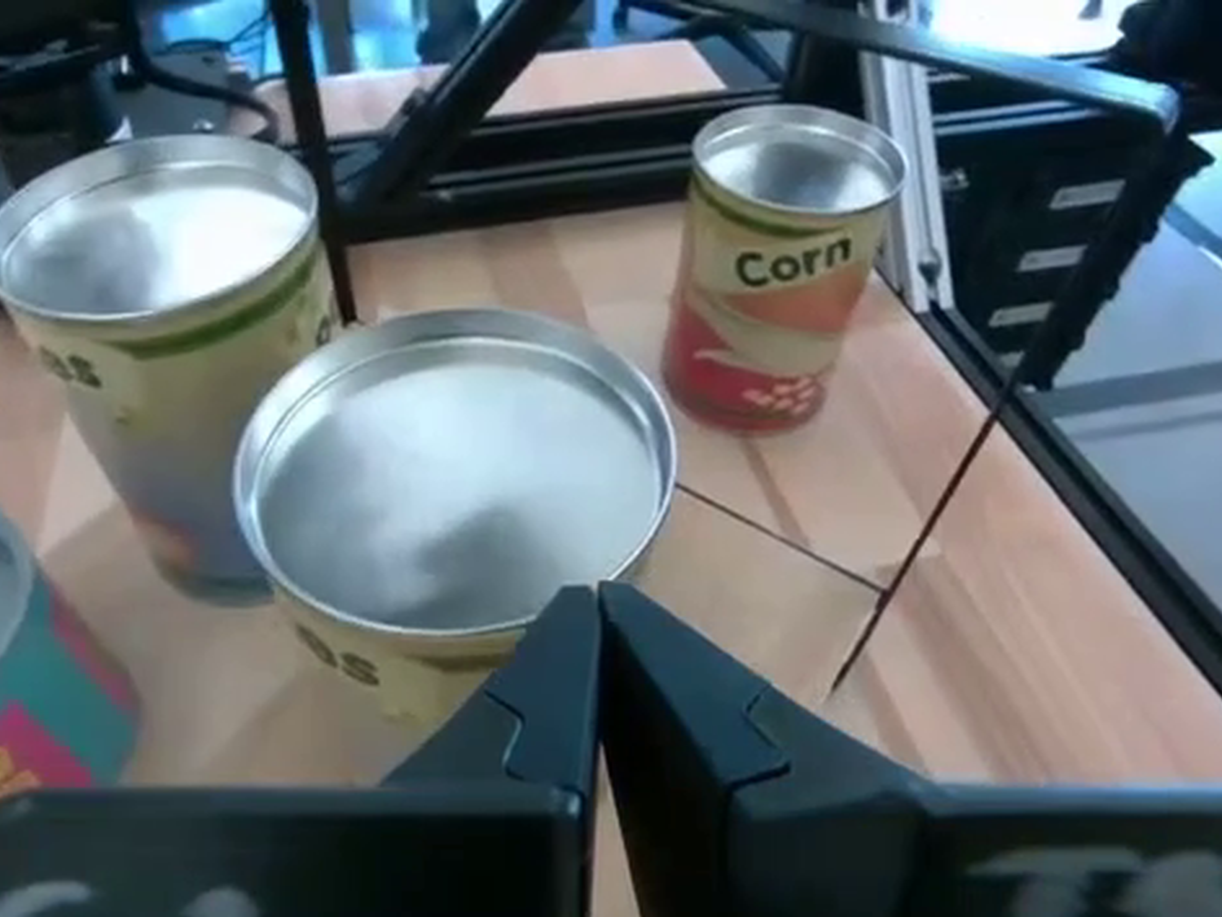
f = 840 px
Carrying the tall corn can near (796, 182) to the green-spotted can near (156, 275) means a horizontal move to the left in the frame.
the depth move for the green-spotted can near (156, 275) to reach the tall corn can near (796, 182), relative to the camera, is farther
